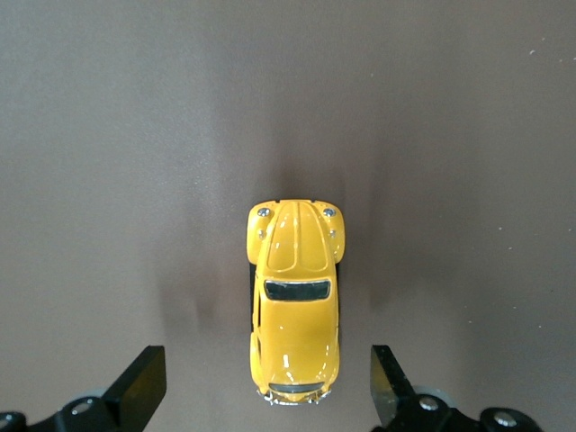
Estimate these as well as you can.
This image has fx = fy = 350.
- Give an estimate of the distance between the spot at (x=54, y=39) and the car at pixel (x=295, y=298). Measure in m. Round it. Tell me briefly.
- Straight-line distance, the spot at (x=54, y=39) to the car at pixel (x=295, y=298): 0.16 m.
- Estimate the camera's range to the car at pixel (x=295, y=298). Measure in m. Round it. Tell me briefly.
- The distance from the camera to the car at pixel (x=295, y=298) is 0.15 m.
- How far does the camera sit from the spot at (x=543, y=23)? Measure in m. Round it. Tell me briefly.
- From the viewpoint of this photo, the spot at (x=543, y=23) is 0.17 m away.
- How distant is the spot at (x=279, y=197) from the spot at (x=543, y=23)? Measure in m. Round it. Tell me briefly.
- The distance of the spot at (x=543, y=23) from the spot at (x=279, y=197) is about 0.16 m.
- the depth at the spot at (x=53, y=347)? Measure in m. Round it. Tell me briefly.
- The range from the camera to the spot at (x=53, y=347) is 0.18 m.
- Kindly provide the distance between the spot at (x=40, y=216) and the spot at (x=354, y=52). Measure in m. Round it. Tell me briefly.
- The 3D distance between the spot at (x=40, y=216) and the spot at (x=354, y=52) comes to 0.17 m.
- what is distance of the spot at (x=354, y=52) to the camera
Measure in m. Round it. Tell me briefly.
- The spot at (x=354, y=52) has a depth from the camera of 0.17 m.
